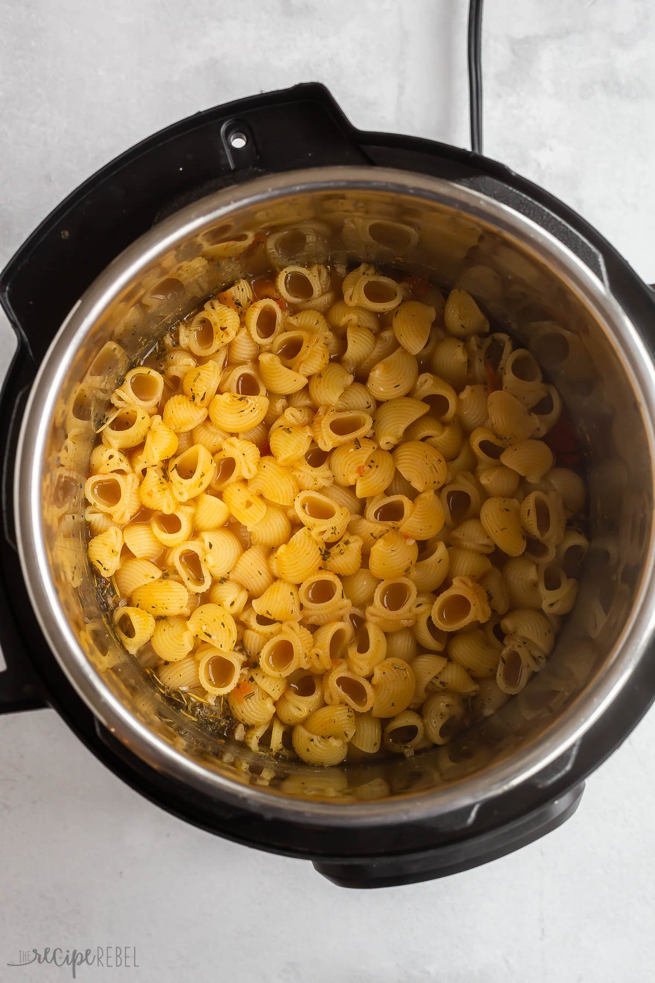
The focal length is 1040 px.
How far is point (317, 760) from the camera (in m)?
0.462
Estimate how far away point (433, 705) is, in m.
0.466
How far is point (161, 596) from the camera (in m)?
0.458
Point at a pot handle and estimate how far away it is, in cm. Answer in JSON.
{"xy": [453, 850], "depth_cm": 41.3}
